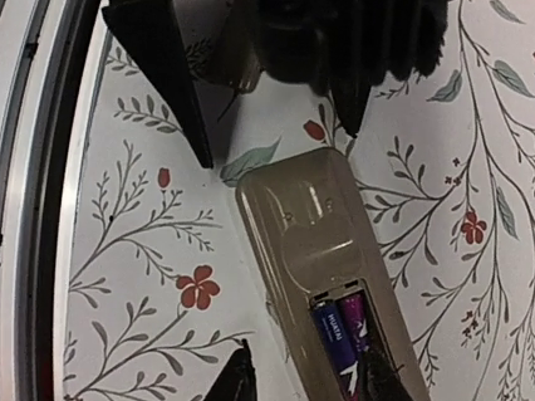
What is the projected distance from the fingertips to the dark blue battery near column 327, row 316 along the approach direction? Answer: 1.9 in
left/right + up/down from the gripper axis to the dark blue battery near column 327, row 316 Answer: right 0.4 in and down 1.4 in
